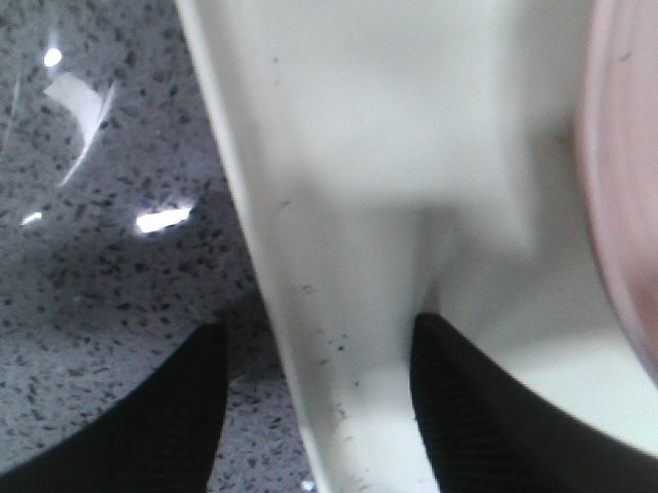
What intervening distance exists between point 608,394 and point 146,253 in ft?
0.38

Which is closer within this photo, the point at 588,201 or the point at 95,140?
the point at 588,201

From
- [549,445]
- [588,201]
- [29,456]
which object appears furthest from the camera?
[29,456]

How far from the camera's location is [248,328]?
0.401 ft

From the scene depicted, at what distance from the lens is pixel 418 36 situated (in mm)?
103

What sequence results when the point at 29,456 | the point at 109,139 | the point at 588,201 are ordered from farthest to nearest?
the point at 29,456 > the point at 109,139 > the point at 588,201

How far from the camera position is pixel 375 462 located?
12.9 cm

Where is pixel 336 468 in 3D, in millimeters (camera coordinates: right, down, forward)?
(5, 59, 124)

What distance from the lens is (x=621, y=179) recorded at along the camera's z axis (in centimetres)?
10.2

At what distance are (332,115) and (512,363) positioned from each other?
0.07 m

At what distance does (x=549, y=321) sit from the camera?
118mm

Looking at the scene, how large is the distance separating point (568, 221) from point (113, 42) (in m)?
0.10

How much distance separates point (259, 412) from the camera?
12.7 cm

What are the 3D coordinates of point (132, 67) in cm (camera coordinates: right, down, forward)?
(-3.8, -3.3, 10.6)

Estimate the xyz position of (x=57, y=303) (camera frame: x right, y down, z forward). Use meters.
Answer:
(-0.061, 0.018, 0.120)

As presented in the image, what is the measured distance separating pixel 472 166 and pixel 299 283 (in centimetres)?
4.6

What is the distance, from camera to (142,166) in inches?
4.39

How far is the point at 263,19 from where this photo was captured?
10.3 cm

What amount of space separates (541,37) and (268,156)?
60mm

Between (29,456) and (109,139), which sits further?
(29,456)

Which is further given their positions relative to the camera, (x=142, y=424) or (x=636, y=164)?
(x=636, y=164)

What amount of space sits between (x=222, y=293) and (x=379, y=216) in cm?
4.1

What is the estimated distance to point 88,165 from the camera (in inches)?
4.40
